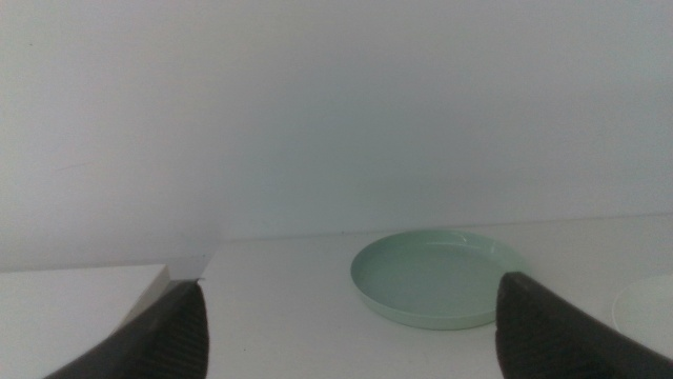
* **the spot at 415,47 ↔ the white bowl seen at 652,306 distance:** 36.5 centimeters
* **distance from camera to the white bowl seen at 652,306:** 43.4 centimeters
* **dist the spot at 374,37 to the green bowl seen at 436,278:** 29.0 centimeters
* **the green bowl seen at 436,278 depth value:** 51.4 centimeters
